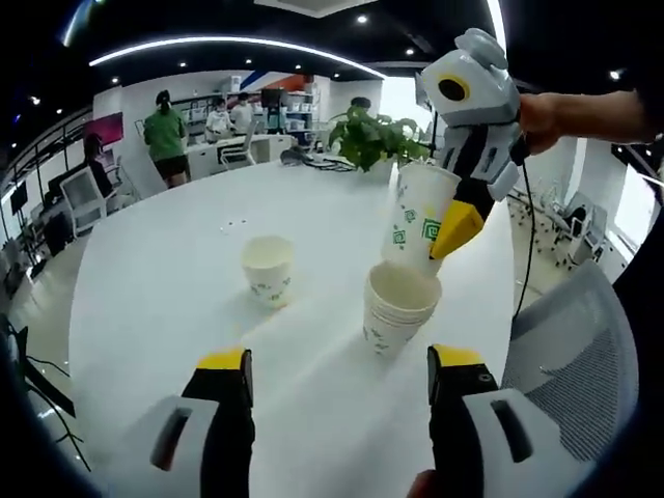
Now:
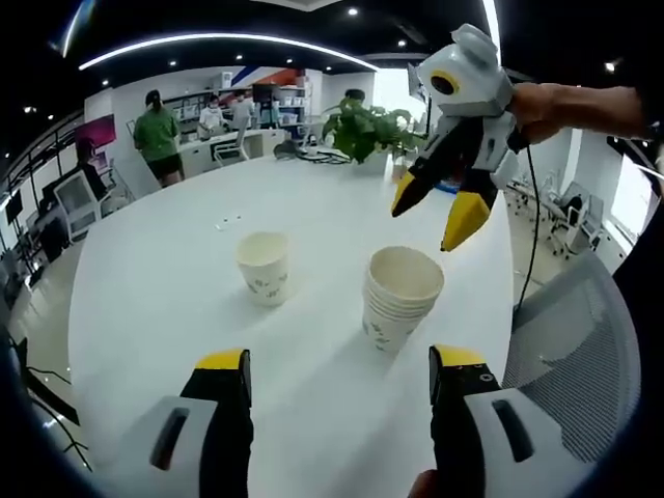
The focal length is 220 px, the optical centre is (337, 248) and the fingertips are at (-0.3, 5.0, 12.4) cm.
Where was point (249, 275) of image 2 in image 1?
[253, 278]
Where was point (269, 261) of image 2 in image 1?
[273, 265]
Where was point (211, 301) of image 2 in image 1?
[214, 302]
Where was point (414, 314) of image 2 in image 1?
[413, 321]
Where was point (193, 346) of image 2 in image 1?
[194, 345]
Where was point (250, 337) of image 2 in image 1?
[252, 338]
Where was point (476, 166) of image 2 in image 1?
[474, 176]
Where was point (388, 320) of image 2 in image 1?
[388, 325]
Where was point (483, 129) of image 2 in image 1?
[487, 138]
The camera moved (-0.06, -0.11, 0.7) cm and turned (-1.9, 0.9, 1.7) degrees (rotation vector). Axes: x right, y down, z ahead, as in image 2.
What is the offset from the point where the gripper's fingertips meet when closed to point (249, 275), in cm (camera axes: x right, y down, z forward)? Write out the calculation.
Same point in image 1: (253, 278)
Lens distortion: small
Without the rotation = (253, 278) rotated by (1.9, -0.9, -1.7) degrees = (250, 273)
Disparity in y = 273 - 275 = -2 px, too small to triangulate
Depth by eye: about 24.7 cm
Right of the camera: about -10.5 cm
Down from the camera: about 3.2 cm
From the fingertips = (right, down, depth) - fingertips = (-10.5, 3.2, 24.7) - (-0.3, 5.0, 12.4) = (-10.2, -1.8, 12.3) cm
Would closing now pinch that exact spot? no
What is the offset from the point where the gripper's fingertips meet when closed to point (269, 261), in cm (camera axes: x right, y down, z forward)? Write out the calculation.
Same point in image 1: (273, 265)
Lens distortion: small
Without the rotation = (273, 265) rotated by (1.9, -0.9, -1.7) degrees = (270, 260)
Disparity in x = 270 - 269 = 1 px, too small to triangulate
Depth by eye: about 24.1 cm
Right of the camera: about -7.7 cm
Down from the camera: about 1.4 cm
From the fingertips = (right, down, depth) - fingertips = (-7.7, 1.4, 24.1) - (-0.3, 5.0, 12.4) = (-7.4, -3.6, 11.7) cm
Would closing now pinch that exact spot? no
